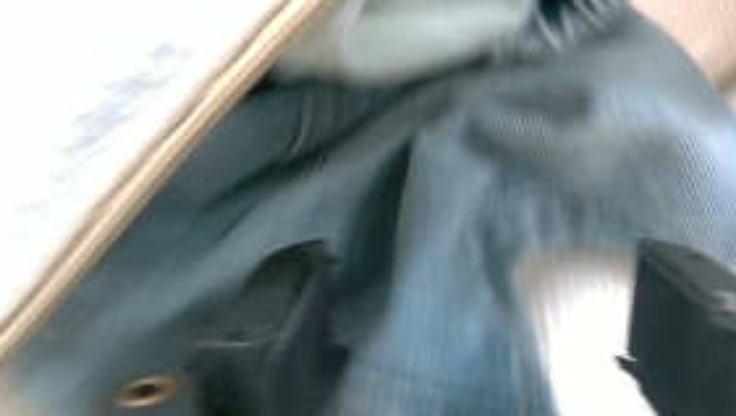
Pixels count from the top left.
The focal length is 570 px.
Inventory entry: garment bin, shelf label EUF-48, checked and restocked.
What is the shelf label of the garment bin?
The garment bin's shelf label is EUF-48.
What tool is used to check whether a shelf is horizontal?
A spirit level
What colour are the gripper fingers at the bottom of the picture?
Black
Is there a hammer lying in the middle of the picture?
No, there is no hammer there.
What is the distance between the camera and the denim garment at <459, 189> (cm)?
16.8
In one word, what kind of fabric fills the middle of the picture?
Denim
